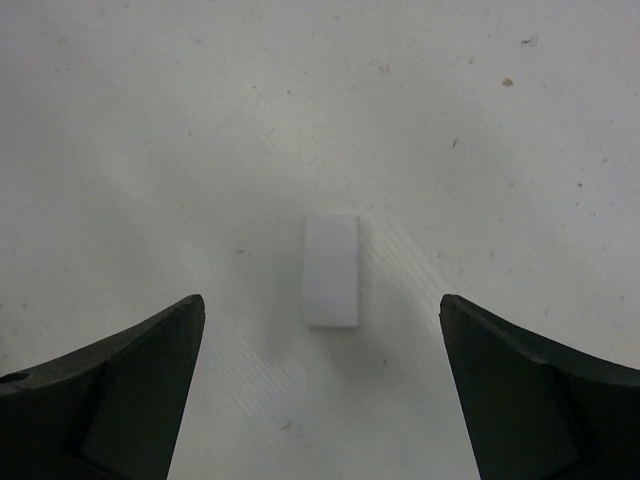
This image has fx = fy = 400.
Does the flat white block surpass 57 mm in width? no
camera to the flat white block distance pls
Answer in mm. Digits only. 212
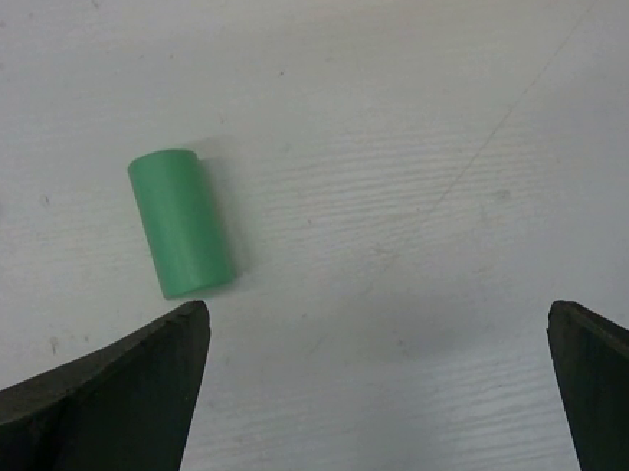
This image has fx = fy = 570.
Does the green cylinder surpass 70 mm in width? no
camera to the green cylinder distance pls
Answer in mm. Digits only. 227
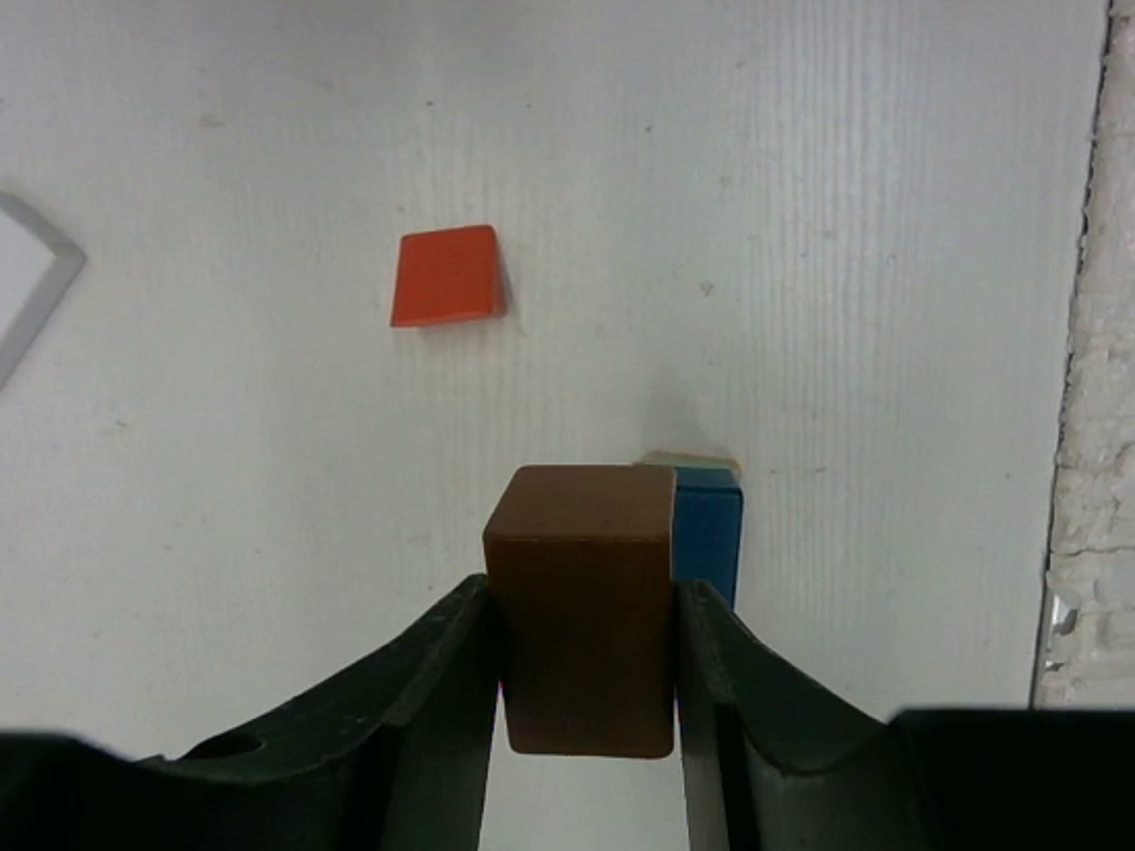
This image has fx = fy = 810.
Does the brown block surpass 60 mm in width? no
camera to the brown block distance pls
Answer in mm. Digits only. 130
